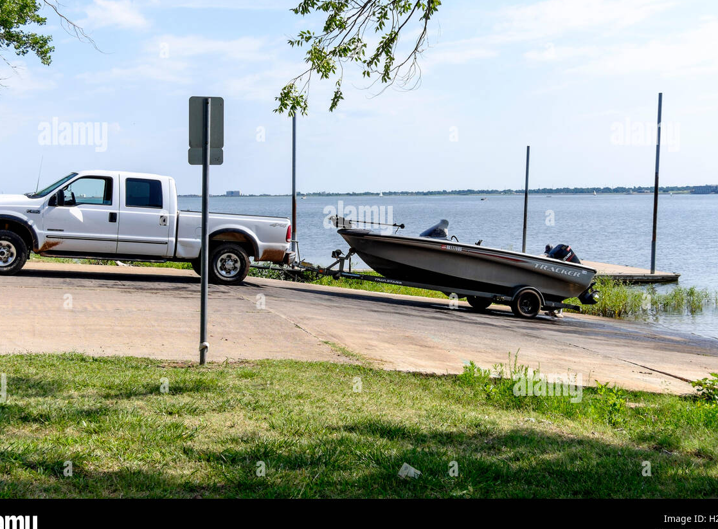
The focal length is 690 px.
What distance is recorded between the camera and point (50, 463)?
4.40 m

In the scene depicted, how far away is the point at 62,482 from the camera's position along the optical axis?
13.5ft

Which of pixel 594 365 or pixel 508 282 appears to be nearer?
pixel 594 365

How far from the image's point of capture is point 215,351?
8744 millimetres

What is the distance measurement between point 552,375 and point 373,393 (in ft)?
9.55

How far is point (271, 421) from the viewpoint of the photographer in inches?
222

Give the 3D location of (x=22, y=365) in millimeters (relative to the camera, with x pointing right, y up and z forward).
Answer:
(-3440, -1035, 7076)

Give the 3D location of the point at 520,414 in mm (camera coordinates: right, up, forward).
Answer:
(1551, -1442, 6667)

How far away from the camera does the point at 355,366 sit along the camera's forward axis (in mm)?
8422

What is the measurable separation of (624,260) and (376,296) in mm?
28031

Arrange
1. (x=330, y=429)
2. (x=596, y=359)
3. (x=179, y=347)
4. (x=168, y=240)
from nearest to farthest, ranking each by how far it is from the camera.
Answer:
(x=330, y=429) < (x=179, y=347) < (x=596, y=359) < (x=168, y=240)

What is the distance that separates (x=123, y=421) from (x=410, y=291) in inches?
667

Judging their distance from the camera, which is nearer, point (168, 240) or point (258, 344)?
point (258, 344)

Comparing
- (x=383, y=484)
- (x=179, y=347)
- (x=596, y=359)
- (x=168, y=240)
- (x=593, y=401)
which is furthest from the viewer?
(x=168, y=240)

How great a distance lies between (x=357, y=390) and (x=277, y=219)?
9.31 metres

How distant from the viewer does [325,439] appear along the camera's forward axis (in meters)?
5.24

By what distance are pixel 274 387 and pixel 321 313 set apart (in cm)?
595

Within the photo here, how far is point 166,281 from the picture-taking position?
631 inches

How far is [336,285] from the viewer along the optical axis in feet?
66.0

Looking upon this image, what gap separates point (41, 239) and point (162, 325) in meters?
5.67

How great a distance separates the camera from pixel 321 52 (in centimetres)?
812

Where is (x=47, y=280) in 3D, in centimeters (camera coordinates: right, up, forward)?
(-634, -33, 1404)

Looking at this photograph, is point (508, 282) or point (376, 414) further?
point (508, 282)
